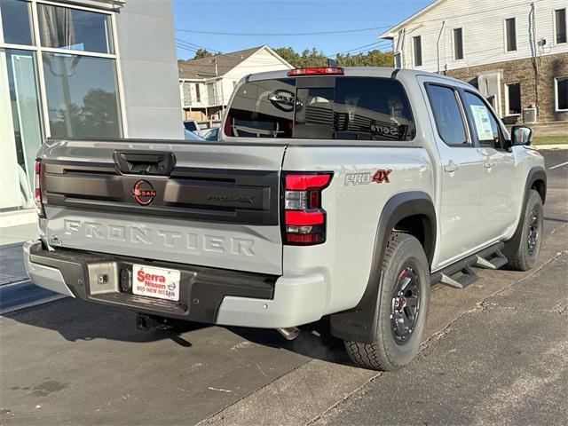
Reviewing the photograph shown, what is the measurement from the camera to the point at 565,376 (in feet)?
12.2

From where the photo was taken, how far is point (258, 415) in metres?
3.32

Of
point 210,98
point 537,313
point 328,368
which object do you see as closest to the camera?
point 328,368

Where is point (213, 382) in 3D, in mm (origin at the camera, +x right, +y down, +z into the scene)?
(-457, 1096, 3795)

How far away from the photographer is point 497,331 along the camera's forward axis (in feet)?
15.0

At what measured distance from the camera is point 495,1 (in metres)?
31.5

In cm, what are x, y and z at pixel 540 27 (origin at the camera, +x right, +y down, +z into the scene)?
(1336, -962, 3044)

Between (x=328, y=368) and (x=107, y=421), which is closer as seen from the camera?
(x=107, y=421)

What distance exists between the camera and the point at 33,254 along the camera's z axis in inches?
155

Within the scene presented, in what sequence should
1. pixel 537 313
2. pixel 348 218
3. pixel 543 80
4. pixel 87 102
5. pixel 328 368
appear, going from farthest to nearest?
pixel 543 80 → pixel 87 102 → pixel 537 313 → pixel 328 368 → pixel 348 218

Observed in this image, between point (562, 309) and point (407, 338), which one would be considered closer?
point (407, 338)

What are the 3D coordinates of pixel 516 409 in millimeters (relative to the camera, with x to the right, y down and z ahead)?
(1317, 1111, 3309)

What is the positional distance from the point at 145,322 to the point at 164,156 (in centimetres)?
135

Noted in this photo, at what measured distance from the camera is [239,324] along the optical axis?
3.11 meters

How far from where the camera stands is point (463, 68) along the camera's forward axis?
111ft

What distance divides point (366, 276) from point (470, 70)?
32.7 m

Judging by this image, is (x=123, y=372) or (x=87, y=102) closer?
(x=123, y=372)

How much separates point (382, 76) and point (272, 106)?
1.01 m

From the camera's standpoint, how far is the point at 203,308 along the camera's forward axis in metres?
3.18

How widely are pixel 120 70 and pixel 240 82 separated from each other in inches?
285

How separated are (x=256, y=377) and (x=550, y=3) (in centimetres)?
3160

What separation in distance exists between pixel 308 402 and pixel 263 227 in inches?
45.6

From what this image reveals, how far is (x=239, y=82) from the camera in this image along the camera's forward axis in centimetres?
530
